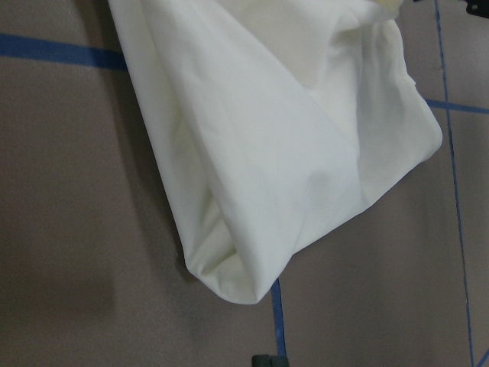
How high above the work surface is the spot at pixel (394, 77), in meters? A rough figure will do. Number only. 0.02
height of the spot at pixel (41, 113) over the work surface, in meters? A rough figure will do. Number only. 0.00
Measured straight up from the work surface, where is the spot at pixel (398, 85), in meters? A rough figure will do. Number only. 0.02
